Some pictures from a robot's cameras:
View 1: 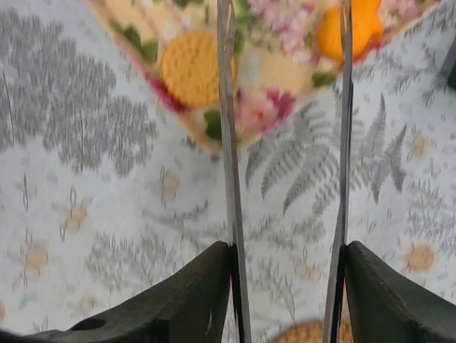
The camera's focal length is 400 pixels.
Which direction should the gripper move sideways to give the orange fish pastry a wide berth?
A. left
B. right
A
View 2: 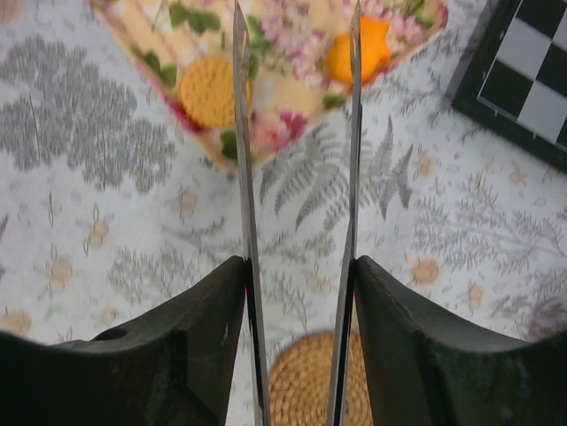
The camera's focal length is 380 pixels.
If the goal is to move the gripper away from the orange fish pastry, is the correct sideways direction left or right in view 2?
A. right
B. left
B
